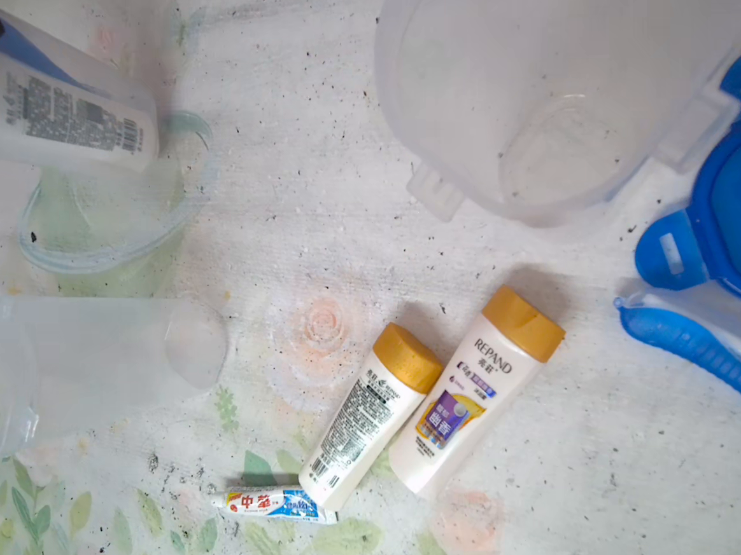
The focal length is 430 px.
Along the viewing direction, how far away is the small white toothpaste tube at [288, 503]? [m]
Close to 0.314 m.
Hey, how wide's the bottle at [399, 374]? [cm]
Around 3.5 cm across.
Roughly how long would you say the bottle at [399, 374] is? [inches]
I'd guess 4.8 in.
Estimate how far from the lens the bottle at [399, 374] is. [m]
It's 0.252 m away.
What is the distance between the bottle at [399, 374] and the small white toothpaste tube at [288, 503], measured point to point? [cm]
It comes to 13.8 cm.
